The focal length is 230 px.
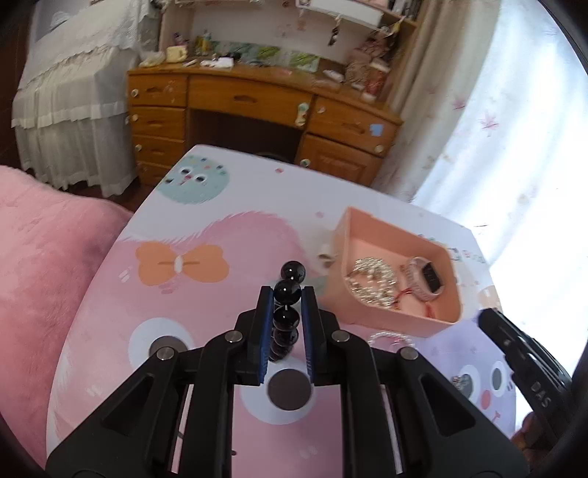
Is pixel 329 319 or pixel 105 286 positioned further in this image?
pixel 105 286

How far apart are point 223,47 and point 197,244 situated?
1.298 metres

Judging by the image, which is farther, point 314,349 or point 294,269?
point 294,269

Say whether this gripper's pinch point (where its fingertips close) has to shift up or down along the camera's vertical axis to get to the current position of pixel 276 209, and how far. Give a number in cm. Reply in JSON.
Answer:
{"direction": "up", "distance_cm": 6.4}

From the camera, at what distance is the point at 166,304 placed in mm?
189

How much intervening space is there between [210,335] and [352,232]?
219 mm

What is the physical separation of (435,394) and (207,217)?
0.282 m

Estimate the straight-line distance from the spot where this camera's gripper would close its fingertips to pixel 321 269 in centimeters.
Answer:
13.7

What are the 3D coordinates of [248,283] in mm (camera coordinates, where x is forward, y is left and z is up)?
(228, 42, -55)

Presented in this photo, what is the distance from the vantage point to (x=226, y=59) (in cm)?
68.3

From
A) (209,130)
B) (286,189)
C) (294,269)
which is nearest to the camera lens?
(294,269)

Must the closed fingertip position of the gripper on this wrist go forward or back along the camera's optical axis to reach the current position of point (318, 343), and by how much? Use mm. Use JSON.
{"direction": "back", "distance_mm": 61}

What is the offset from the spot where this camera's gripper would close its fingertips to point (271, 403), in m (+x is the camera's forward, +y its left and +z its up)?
(0.022, 0.015, -0.113)

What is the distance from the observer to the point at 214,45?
92.6 centimetres

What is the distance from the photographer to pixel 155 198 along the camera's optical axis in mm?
275

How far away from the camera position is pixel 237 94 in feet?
2.320

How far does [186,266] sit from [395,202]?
1.238 feet

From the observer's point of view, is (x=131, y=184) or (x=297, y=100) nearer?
(x=297, y=100)

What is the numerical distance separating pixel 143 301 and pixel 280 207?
0.706 ft

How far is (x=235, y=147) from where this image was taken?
0.983m

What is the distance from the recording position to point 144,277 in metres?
0.200

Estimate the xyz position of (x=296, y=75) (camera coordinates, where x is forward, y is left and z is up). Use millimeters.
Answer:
(798, -33, 656)

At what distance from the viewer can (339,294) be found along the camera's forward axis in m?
0.210

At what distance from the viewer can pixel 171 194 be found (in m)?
0.285

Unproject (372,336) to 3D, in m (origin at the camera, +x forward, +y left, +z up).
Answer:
(0.214, -0.090, -0.114)

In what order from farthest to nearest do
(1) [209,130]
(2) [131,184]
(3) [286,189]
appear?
(2) [131,184] > (1) [209,130] > (3) [286,189]

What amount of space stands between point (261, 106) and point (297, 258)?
0.688 metres
